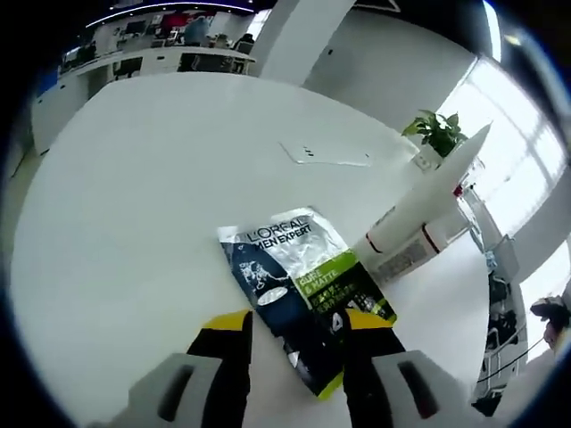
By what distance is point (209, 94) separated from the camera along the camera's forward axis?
325 mm

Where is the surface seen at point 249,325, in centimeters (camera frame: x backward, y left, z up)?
(-9.3, 2.5, -5.5)

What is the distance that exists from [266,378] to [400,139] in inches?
52.50

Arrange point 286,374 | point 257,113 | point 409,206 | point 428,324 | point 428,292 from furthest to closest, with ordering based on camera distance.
point 257,113 → point 428,292 → point 428,324 → point 409,206 → point 286,374

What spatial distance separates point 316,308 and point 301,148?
0.824 feet

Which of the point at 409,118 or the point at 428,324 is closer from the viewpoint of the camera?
the point at 428,324

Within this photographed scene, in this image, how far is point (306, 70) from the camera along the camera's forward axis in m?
1.91

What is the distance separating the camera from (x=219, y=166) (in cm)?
19.9

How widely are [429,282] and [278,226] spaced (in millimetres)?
254

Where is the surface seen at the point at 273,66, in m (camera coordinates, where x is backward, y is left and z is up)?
(-1.698, 0.253, 1.978)

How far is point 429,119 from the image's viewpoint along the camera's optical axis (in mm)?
679

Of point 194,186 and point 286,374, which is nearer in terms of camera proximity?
point 286,374

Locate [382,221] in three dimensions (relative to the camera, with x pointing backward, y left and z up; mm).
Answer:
(-151, -76, 4)

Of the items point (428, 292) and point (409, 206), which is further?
point (428, 292)

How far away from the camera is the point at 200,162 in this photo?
19.0 centimetres

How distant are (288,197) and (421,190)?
14.0 centimetres

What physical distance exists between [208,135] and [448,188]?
11.19 inches

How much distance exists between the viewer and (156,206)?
0.14 meters

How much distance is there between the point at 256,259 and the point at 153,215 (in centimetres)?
10.1

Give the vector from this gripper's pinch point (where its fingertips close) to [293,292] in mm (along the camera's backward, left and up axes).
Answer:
(-17, -3, -1)

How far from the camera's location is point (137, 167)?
149mm

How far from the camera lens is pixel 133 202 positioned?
0.420 ft

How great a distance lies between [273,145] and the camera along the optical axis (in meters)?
0.27

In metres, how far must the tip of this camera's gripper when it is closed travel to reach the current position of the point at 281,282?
0.02

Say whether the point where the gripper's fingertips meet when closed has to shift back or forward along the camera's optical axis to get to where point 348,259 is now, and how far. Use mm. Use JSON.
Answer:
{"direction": "forward", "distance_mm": 56}

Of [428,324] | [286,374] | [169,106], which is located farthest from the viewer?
[169,106]

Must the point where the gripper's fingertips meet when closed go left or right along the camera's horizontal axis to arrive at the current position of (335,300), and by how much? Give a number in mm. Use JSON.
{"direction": "right", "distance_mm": 38}
